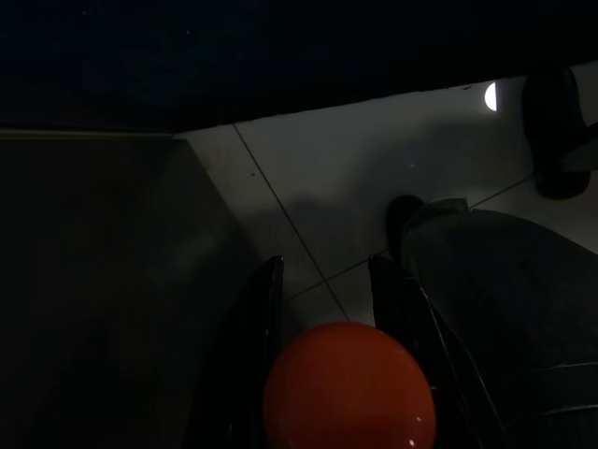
Camera distance of the orange ball @ [348, 387]?
6cm

Camera distance of the spot at pixel [292, 304]?
71cm

Camera distance of the spot at pixel [342, 370]?
6cm

Camera distance of the spot at pixel [363, 221]?
65cm

Camera distance of the spot at pixel [512, 184]?
60cm

Camera distance of the spot at pixel [342, 339]?
7cm

How much is the distance from the orange ball @ [348, 387] to the spot at pixel [223, 194]?
63cm

